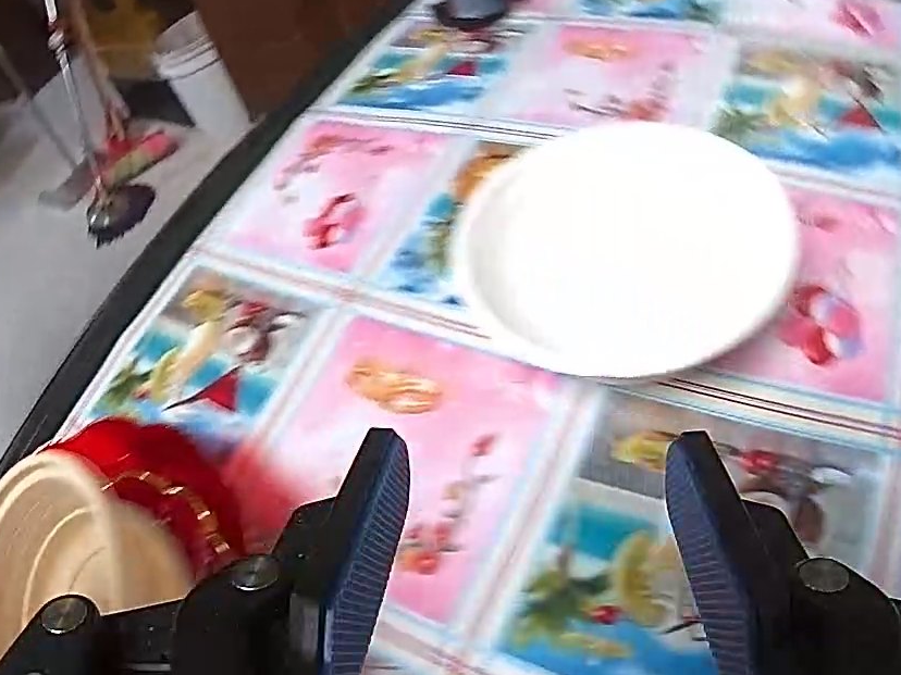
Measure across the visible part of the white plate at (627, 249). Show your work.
Physical span ≈ 15.2 cm
Edges: (447, 258), (799, 244)
Apparent span = √((799 − 447)² + (258 − 244)²) = 352 px
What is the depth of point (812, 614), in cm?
6.9
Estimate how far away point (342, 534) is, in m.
0.085
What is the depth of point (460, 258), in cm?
29.1
